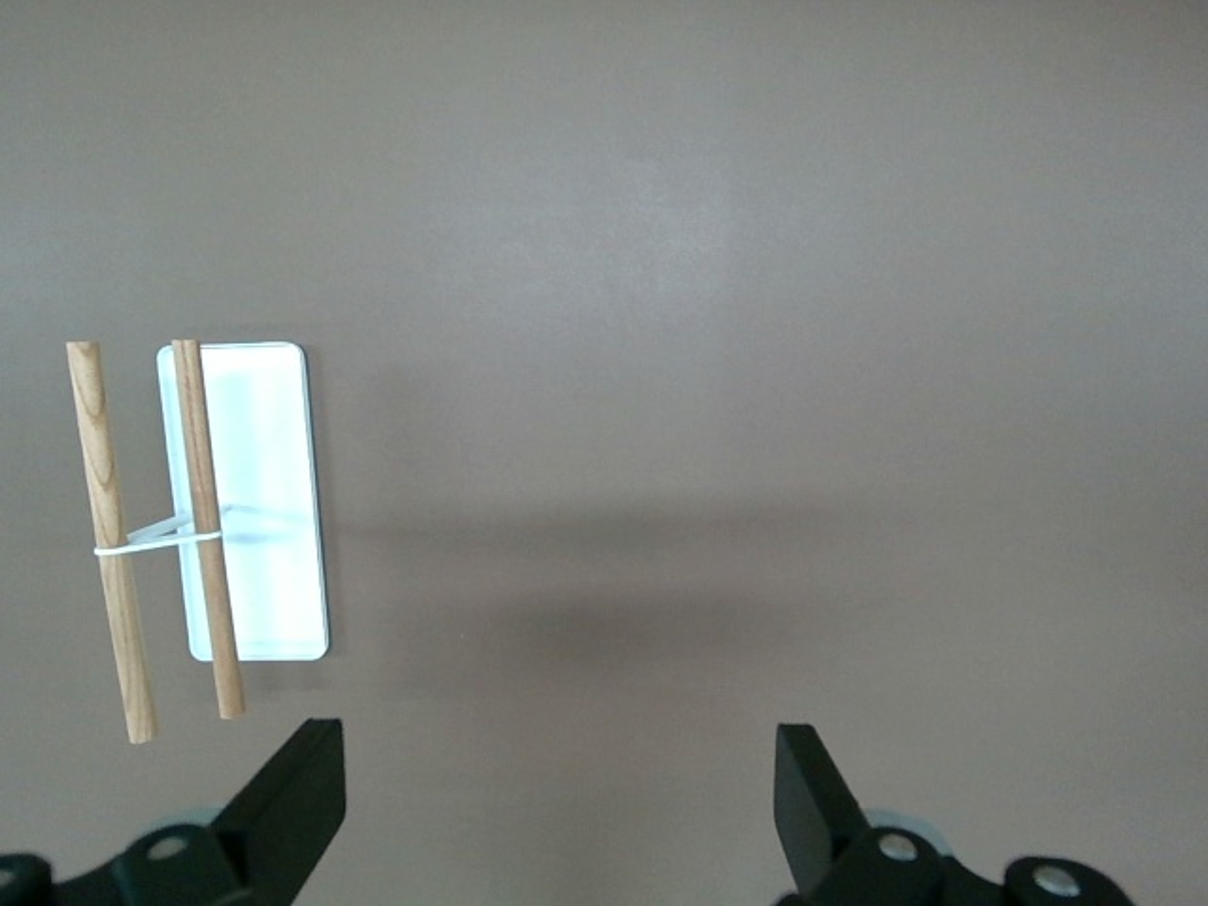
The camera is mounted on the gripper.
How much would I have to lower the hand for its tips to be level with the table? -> I'd estimate 37.5 centimeters.
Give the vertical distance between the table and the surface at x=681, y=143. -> Its height is 0.0 centimeters.
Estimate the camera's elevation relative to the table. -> The camera is at 52.8 centimeters.
